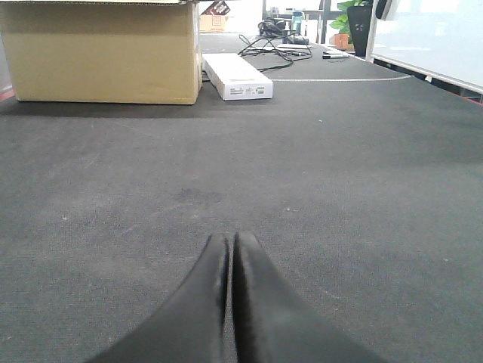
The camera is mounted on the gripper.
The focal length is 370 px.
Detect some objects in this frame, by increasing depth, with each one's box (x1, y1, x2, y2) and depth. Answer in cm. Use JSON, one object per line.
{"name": "brown cardboard box", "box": [0, 0, 202, 104], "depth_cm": 91.7}
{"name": "long white box", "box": [203, 53, 273, 101], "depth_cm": 107.3}
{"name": "whiteboard", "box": [368, 0, 483, 93], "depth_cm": 124.5}
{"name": "black cable", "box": [238, 32, 312, 72], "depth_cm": 185.4}

